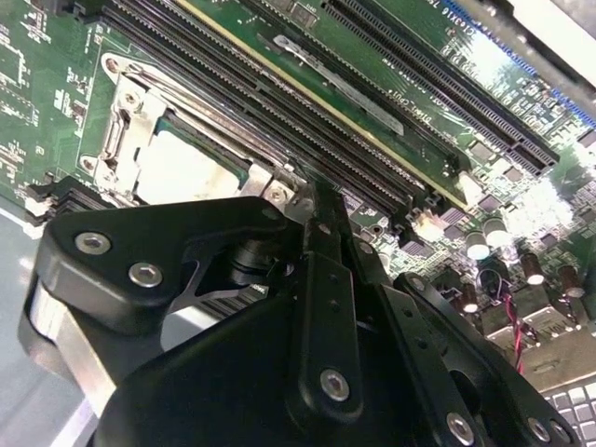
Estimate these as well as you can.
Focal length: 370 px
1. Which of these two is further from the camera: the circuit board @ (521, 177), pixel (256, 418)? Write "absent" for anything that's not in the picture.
the circuit board @ (521, 177)
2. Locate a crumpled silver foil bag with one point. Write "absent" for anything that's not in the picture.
absent
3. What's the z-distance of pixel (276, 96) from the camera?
~13.5cm
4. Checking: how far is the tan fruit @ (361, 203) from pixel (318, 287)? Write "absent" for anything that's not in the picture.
absent
